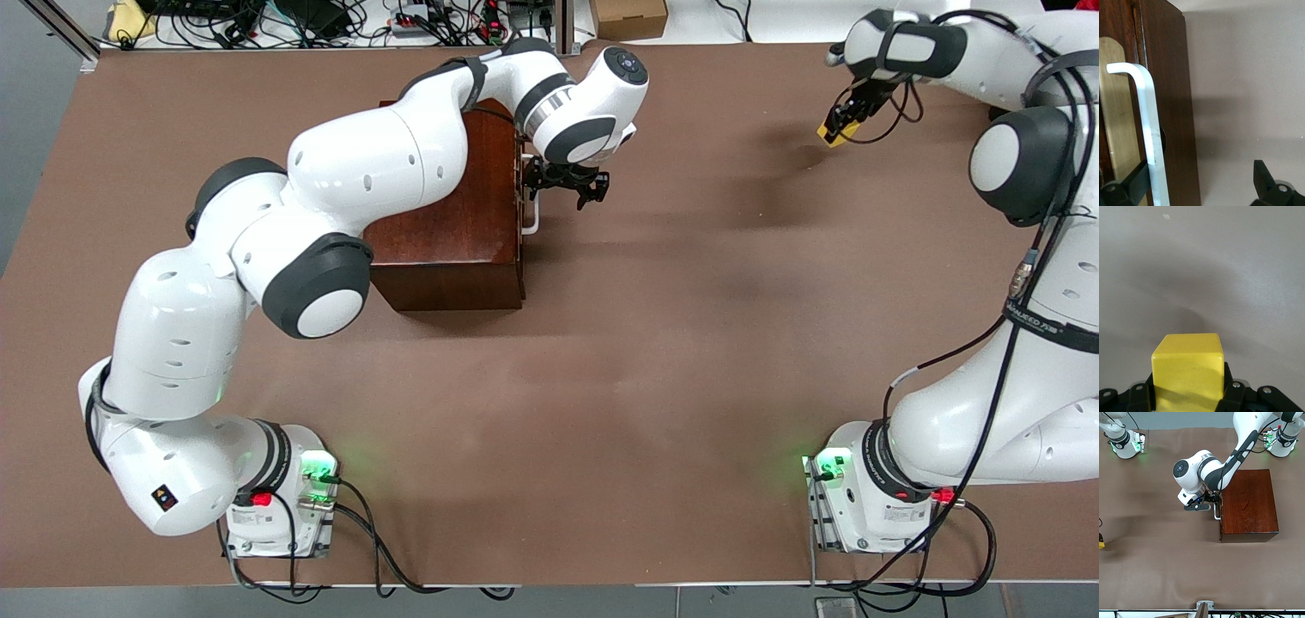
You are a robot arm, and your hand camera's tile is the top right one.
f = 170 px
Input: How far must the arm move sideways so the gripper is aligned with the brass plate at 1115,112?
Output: 2.7 in to the left
